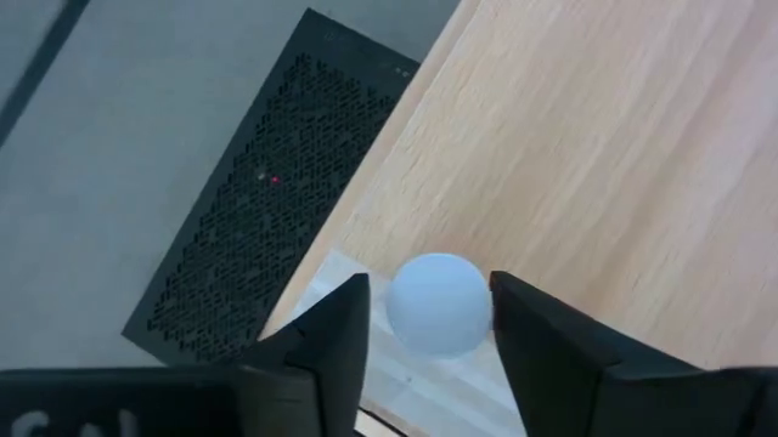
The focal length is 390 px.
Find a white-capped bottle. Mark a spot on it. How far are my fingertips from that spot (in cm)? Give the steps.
Where the fingertips would meet: pixel (429, 290), depth ≈ 11.0 cm
White-capped bottle: pixel (439, 302), depth ≈ 9.3 cm
Ahead = object depth - fingertip depth = 9.3 - 11.0 = -1.7 cm
Right of the fingertips ≈ 0.1 cm
Down from the fingertips ≈ 0.0 cm
Total distance = sqrt(ahead^2 + right^2 + down^2) = sqrt((-1.7)^2 + 0.1^2 + 0.0^2) = 1.7 cm
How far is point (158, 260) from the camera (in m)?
1.20
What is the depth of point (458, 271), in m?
0.09
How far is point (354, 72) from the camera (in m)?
0.60
